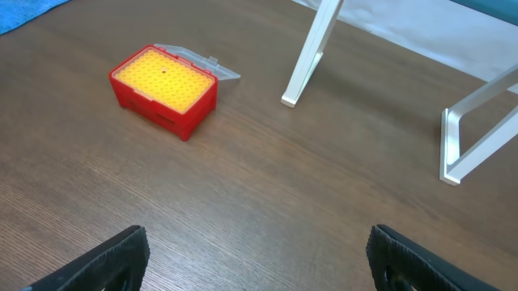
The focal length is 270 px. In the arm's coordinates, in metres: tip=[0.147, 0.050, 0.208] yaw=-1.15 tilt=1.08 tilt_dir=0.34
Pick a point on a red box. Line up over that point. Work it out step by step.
Red box: pixel (180, 122)
Spot straight below the gripper: (224, 287)
Offset right in the picture ~ -0.075 m
Offset up in the picture ~ 0.184 m
Picture right, in the arm's axes = (cos(yaw), sin(yaw)) = (cos(-1.15), sin(-1.15)) = (0.408, -0.913)
Picture up, in the arm's axes = (-sin(yaw), cos(yaw)) = (0.913, 0.408)
Move = offset right * picture right + offset up * picture up = -0.075 * (0.408, -0.913) + 0.184 * (0.913, 0.408) = (0.137, 0.144) m
Target = tip + move = (0.147, 0.050) + (0.137, 0.144) = (0.284, 0.194) m
Distance to move = sqrt(0.137**2 + 0.144**2) = 0.199 m
Lined up already (within 0.02 m)? 0.199 >= 0.02, so no
